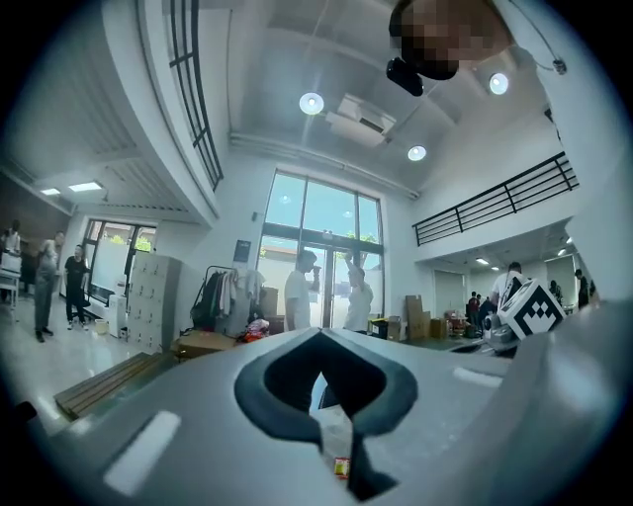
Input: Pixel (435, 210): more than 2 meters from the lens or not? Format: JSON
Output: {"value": true}
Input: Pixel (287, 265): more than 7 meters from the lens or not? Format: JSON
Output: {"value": false}
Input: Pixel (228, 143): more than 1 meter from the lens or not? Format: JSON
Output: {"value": true}
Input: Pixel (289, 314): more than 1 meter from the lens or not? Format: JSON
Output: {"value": true}
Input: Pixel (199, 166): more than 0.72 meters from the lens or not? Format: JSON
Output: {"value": true}
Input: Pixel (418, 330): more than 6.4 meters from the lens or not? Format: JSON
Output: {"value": false}
